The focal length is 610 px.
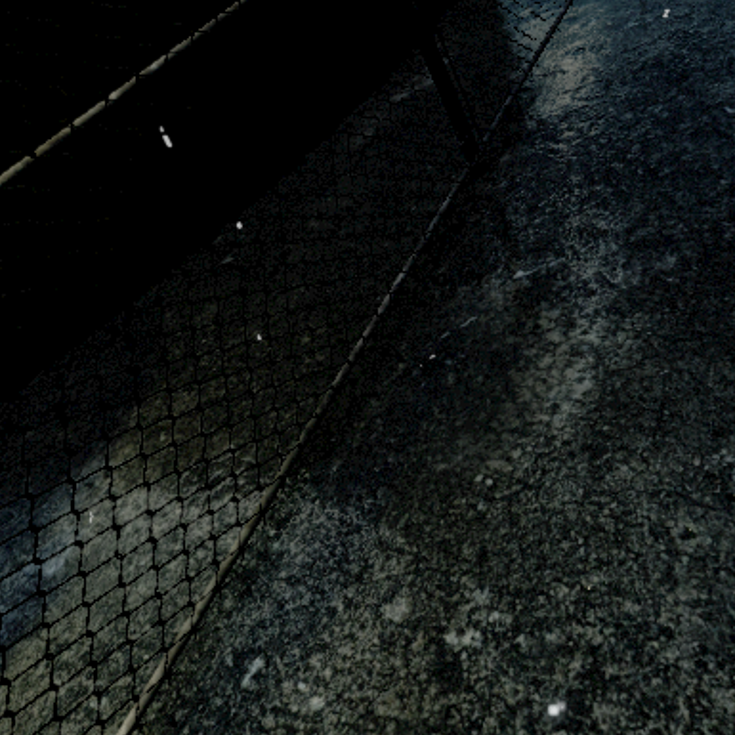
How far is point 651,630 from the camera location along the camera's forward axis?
64.5 inches

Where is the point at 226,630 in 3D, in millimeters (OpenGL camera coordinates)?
(-473, -881, -2257)

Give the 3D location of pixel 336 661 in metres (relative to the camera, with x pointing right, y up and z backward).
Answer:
(-0.08, -0.87, -1.98)

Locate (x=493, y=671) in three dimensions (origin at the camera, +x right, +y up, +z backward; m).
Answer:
(0.35, -0.80, -1.74)

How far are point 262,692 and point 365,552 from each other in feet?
1.64

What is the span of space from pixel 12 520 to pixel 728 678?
3.23 meters

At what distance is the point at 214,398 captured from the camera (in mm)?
3242

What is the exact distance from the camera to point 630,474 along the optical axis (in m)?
1.89

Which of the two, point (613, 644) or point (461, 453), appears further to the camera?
point (461, 453)

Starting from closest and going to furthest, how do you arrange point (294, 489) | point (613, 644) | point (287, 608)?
1. point (613, 644)
2. point (287, 608)
3. point (294, 489)

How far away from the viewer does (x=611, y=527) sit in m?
1.82

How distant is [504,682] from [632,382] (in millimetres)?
1029

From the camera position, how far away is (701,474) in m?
1.82

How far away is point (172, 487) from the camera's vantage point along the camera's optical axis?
2.92m

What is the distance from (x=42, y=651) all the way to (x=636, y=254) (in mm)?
2858

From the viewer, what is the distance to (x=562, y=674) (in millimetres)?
1650

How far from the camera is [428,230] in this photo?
3148 mm

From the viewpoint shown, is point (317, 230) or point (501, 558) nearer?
point (501, 558)

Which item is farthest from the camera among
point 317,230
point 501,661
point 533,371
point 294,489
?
point 317,230

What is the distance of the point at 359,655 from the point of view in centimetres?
196

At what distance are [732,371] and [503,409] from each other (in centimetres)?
79

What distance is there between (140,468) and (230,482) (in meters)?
0.63

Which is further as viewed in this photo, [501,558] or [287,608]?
[287,608]
